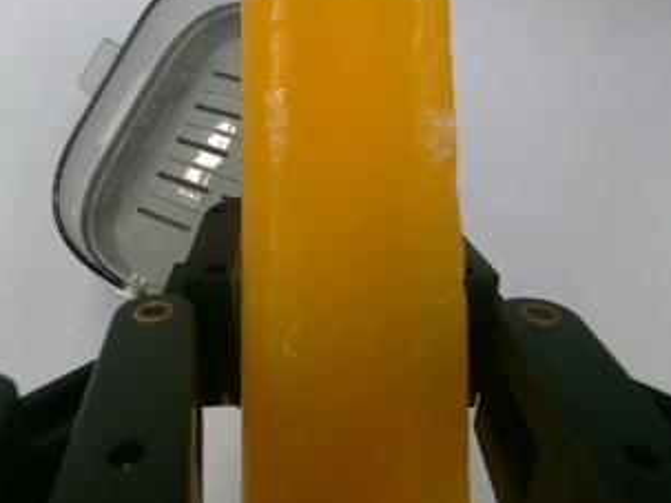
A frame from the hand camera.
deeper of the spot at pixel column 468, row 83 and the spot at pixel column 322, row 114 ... spot at pixel column 468, row 83
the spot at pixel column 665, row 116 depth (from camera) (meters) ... 0.241
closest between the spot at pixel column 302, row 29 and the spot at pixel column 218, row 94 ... spot at pixel column 302, row 29
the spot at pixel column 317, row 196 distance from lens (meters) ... 0.075
